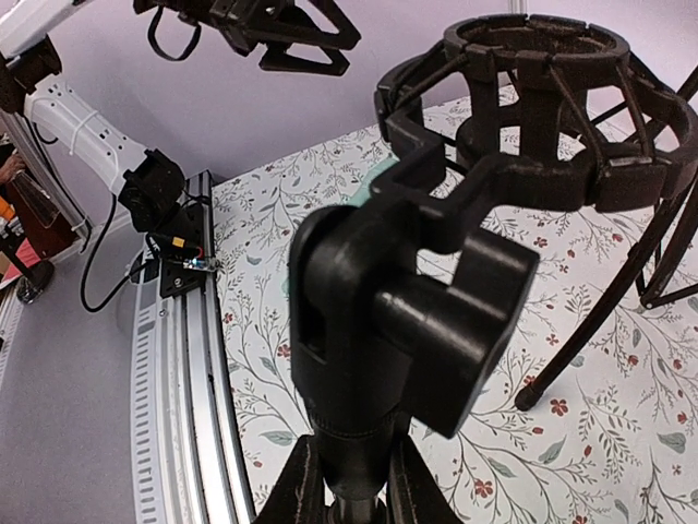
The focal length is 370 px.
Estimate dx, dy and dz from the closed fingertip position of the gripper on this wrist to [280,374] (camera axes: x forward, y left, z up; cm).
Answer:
(26.2, 7.1, -6.3)

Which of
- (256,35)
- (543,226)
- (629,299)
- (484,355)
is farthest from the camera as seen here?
(543,226)

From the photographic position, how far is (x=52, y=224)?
61.3 centimetres

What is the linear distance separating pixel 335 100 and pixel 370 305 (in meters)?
0.710

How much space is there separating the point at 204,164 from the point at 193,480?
1.890 ft

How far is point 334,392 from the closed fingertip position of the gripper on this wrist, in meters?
0.046

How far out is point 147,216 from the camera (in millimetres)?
429

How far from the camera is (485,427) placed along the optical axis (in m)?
0.277

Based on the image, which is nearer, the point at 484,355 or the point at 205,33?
the point at 484,355

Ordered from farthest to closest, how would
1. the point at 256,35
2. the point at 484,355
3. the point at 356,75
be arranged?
the point at 356,75, the point at 256,35, the point at 484,355

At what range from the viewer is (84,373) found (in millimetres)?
402

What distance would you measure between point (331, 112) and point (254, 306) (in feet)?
1.474

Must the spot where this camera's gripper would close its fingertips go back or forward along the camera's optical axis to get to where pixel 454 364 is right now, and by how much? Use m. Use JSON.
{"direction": "back", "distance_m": 0.051}

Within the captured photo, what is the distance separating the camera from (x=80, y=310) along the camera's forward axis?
0.493 meters

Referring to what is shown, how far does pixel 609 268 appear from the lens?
1.139ft

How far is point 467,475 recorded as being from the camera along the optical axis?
0.254m

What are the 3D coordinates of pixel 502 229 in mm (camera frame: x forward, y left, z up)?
(420, -182, 36)

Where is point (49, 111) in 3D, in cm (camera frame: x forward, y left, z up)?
(33.8, 38.2, 18.8)

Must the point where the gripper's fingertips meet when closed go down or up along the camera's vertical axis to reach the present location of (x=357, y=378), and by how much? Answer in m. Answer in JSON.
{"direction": "up", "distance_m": 0.034}

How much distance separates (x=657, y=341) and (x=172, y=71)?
78.7 cm

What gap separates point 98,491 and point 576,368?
0.505m

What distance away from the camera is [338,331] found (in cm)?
5.2

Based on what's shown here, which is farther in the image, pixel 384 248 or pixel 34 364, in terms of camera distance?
pixel 34 364

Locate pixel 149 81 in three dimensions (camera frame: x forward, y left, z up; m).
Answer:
(0.538, 0.353, 0.314)

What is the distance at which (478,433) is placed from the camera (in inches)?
10.81

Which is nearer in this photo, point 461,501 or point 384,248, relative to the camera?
point 384,248

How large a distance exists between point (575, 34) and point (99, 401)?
53.4 centimetres
